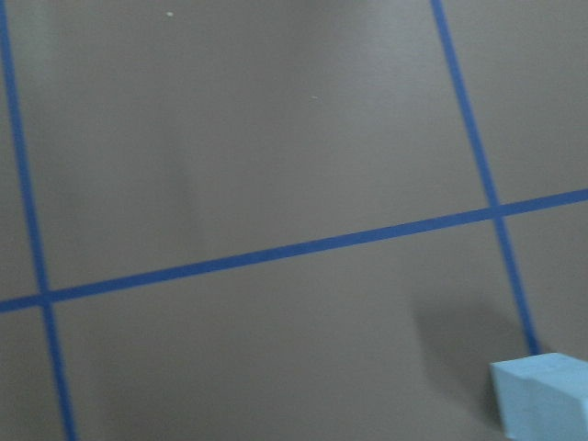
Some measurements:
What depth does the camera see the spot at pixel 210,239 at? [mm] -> About 366 mm.
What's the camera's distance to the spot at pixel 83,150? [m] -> About 0.372 m.
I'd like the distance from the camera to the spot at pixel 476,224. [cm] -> About 37.2 cm.
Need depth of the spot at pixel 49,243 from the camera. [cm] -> About 36.4 cm.
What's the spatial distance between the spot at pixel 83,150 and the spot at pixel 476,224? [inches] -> About 13.7 in.
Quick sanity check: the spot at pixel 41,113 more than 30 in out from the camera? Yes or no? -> No.
